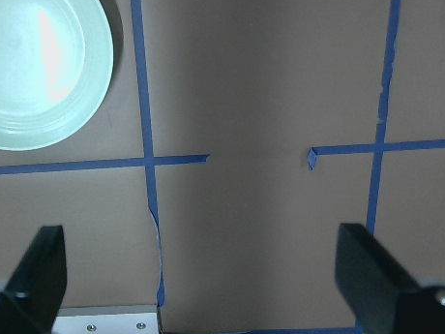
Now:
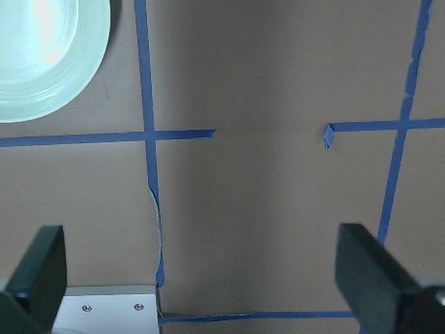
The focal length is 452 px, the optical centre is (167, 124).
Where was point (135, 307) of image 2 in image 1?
[138, 326]
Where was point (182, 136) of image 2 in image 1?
[178, 161]
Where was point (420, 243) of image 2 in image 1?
[403, 259]
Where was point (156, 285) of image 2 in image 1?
[157, 304]
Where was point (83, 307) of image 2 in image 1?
[88, 327]
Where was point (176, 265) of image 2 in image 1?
[176, 284]
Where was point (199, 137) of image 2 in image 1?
[194, 162]
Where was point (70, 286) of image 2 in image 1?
[74, 304]
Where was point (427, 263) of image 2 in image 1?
hidden
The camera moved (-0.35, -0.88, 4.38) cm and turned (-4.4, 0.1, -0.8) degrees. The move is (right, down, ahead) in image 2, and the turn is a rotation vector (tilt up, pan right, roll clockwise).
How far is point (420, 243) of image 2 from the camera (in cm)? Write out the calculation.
Same point in image 1: (403, 259)
Lens distortion: small
Without the rotation = (403, 259) rotated by (4.4, -0.1, 0.8) degrees = (396, 225)
Parallax in x = 396 − 420 = -24 px
Pixels from centre = 396 − 167 = 229 px
Depth = (focal length × move right − pixels from centre × move ahead) ÷ parallax = (452 × (-0.35) − 229 × 4.38) ÷ (-24) = (-158.2 − 1003.02) ÷ (-24) = -1161.22 ÷ (-24) = 48.4 cm
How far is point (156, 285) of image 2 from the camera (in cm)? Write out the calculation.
Same point in image 1: (157, 304)
Lens distortion: small
Without the rotation = (157, 304) rotated by (4.4, -0.1, 0.8) degrees = (154, 265)
Parallax in y = 265 − 285 = -20 px
Pixels from centre = 265 − 124 = 141 px
Depth = (focal length × move down − pixels from centre × move ahead) ÷ parallax = (452 × (-0.88) − 141 × 4.38) ÷ (-20) = (-397.76 − 617.58) ÷ (-20) = -1015.34 ÷ (-20) = 50.8 cm
